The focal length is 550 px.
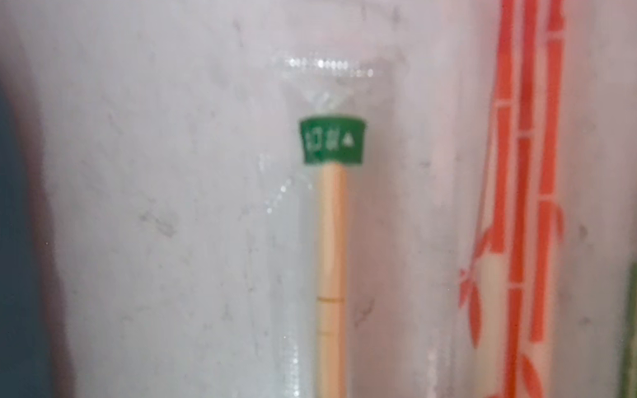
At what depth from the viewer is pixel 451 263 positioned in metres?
0.090

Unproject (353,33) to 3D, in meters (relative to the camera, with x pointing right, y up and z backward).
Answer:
(0.006, 0.024, -0.092)

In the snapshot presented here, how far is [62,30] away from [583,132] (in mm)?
91

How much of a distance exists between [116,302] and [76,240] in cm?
1.4

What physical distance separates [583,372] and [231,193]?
0.066m

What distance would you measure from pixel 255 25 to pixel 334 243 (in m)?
0.037

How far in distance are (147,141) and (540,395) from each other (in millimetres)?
79

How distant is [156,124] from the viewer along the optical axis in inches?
4.10

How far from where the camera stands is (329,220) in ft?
0.275

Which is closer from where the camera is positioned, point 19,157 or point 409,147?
point 409,147

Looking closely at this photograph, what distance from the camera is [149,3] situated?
0.102m

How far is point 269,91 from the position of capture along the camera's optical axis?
0.097 m

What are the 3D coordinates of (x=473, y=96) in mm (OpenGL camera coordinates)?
(24, 14, -87)

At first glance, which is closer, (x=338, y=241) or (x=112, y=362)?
(x=338, y=241)

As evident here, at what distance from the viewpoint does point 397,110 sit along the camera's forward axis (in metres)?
0.091

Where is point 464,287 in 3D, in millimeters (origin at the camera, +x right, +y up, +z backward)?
(24, -14, -88)

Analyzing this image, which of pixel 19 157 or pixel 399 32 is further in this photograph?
pixel 19 157

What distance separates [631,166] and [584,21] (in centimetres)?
2.0

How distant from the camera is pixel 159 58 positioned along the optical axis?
10.3 centimetres

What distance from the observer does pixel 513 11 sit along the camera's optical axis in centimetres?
8.0

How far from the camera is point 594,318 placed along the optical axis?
0.084 meters
